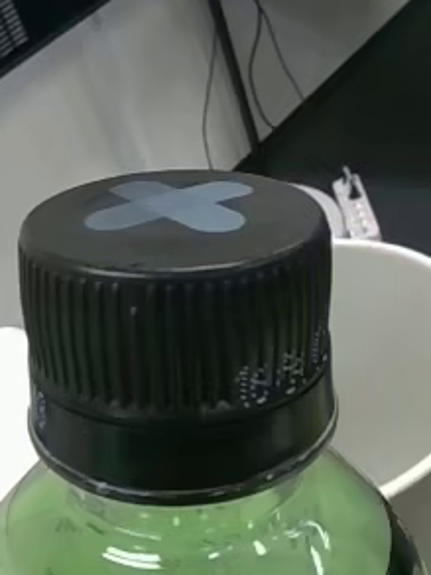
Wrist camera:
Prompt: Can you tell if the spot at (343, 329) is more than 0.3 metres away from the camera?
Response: yes

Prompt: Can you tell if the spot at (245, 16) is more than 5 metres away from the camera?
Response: no

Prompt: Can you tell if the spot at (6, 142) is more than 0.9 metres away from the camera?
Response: yes

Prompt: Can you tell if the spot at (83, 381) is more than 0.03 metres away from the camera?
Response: yes

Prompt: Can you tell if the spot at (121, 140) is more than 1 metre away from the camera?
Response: yes

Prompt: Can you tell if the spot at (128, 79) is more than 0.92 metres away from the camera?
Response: yes

